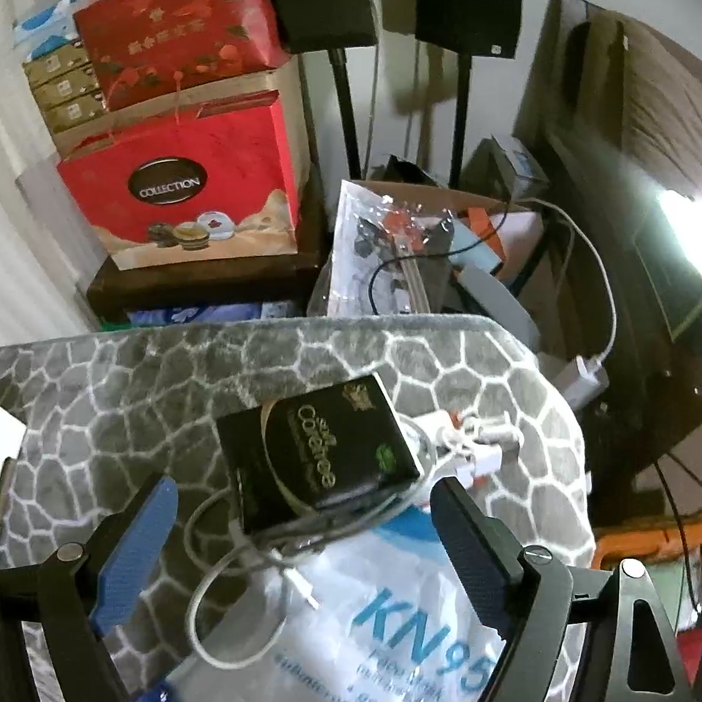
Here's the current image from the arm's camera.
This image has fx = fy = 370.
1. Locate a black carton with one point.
column 319, row 453
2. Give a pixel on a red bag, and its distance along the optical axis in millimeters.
column 186, row 188, 435 mm
